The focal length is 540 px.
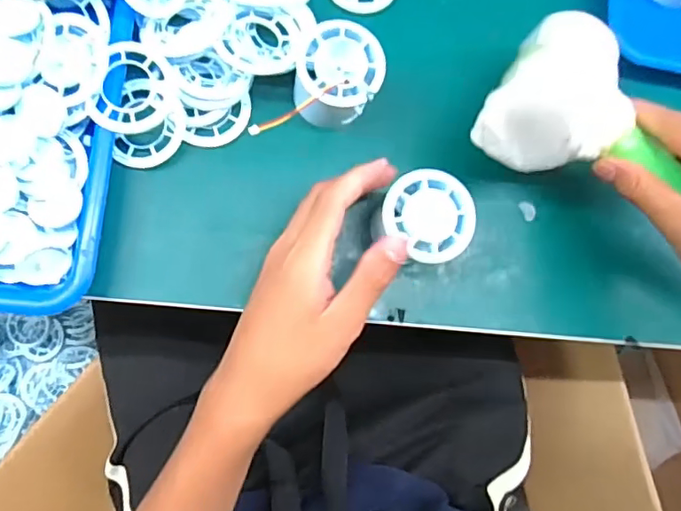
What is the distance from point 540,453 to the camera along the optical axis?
819mm

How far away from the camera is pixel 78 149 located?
34.0 cm

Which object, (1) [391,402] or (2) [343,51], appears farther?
(1) [391,402]

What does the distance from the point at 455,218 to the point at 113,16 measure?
0.253 metres

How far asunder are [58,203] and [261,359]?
0.161 meters

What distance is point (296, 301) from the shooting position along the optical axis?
299 millimetres

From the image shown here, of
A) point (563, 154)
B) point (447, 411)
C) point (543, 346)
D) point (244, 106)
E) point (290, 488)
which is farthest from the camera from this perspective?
point (543, 346)

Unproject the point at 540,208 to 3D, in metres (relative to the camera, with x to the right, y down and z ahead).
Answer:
(0.148, -0.036, 0.409)

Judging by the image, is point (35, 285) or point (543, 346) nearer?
point (35, 285)

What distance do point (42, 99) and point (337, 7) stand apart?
0.690 feet

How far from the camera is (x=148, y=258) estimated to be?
1.173ft

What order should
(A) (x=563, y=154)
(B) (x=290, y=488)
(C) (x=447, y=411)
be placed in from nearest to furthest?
(A) (x=563, y=154), (B) (x=290, y=488), (C) (x=447, y=411)

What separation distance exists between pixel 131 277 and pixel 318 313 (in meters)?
0.136

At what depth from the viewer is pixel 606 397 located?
75.3 cm

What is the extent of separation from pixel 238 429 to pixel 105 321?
0.336 m

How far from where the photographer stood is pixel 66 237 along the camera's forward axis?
33.2 centimetres

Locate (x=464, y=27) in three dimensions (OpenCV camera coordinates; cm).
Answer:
(9.3, -17.1, 40.8)

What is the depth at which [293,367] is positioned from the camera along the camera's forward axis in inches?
11.99

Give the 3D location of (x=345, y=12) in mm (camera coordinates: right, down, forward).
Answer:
(3, -177, 393)

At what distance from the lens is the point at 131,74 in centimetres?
34.5

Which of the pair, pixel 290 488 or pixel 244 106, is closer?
pixel 244 106

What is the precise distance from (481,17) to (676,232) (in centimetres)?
20.8

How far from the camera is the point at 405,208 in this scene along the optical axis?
0.337m
